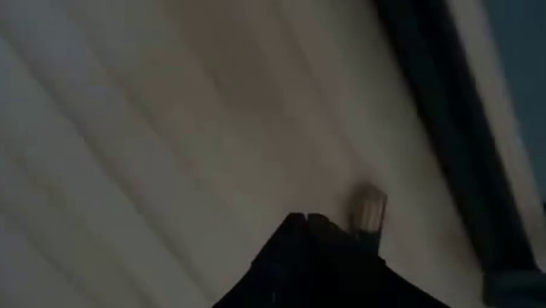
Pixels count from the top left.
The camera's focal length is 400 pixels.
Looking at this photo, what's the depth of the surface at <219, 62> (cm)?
roughly 16.3 cm
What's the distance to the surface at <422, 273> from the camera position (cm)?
roughly 21.5 cm
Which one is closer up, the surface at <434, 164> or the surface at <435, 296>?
the surface at <434, 164>
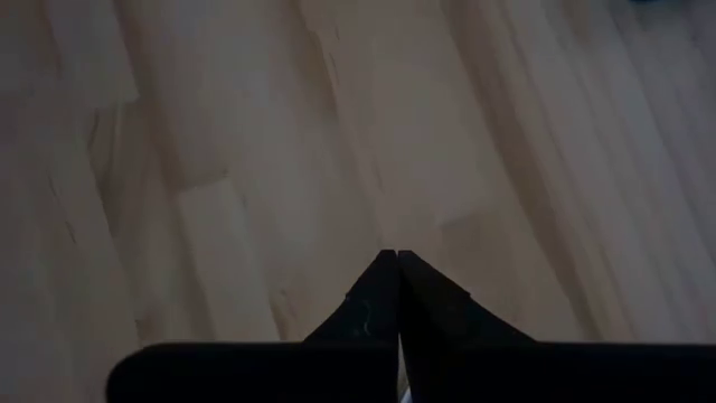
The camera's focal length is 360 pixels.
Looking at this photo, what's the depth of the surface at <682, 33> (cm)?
roughly 31.6 cm
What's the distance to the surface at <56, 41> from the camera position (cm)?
roughly 27.3 cm
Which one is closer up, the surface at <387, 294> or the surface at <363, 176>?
the surface at <387, 294>
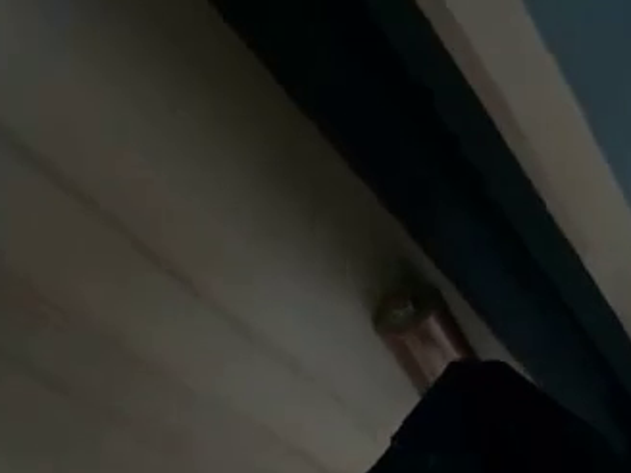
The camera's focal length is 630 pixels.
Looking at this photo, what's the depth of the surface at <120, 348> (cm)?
roughly 11.5 cm
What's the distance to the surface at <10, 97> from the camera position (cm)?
roughly 9.7 cm
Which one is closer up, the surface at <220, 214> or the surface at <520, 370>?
the surface at <220, 214>
